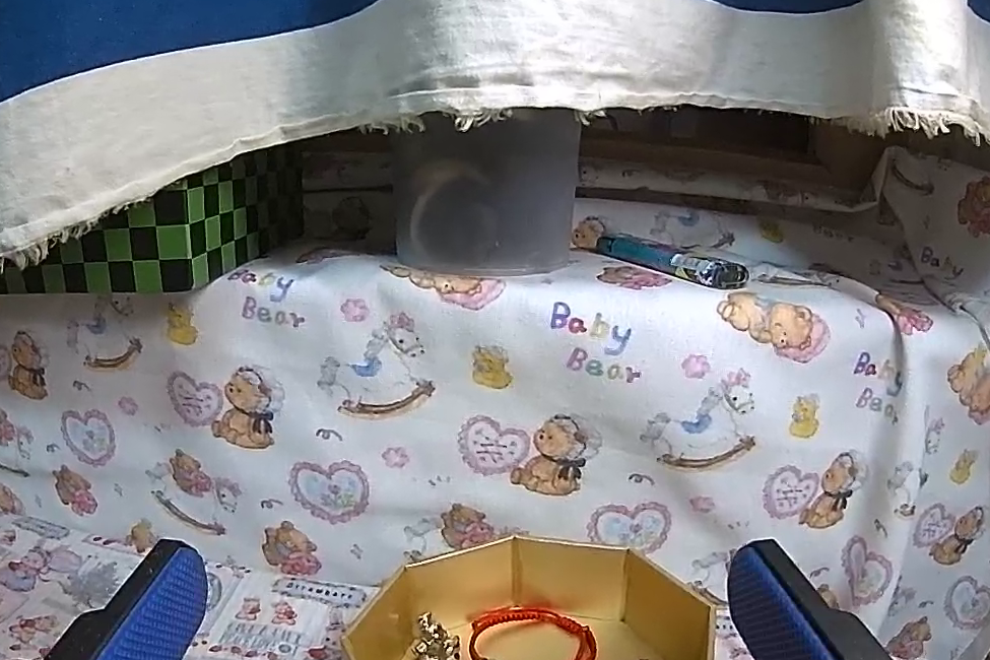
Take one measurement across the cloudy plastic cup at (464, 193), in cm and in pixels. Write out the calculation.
Real size ≈ 7.5 cm
Edges: (393, 193), (575, 193)
Size in pixels = 575 - 393 = 182 px
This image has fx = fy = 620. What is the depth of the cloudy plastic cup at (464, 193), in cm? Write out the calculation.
Depth = focal length * real size / size in pixels = 620 * 7.5 / 182 = 25.5 cm
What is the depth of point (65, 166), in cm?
15.5
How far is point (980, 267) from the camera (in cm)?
24.7
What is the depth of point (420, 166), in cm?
23.8
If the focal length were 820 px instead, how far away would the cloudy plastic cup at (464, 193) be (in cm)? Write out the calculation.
Depth = focal length * real size / size in pixels = 820 * 7.5 / 182 = 33.8 cm
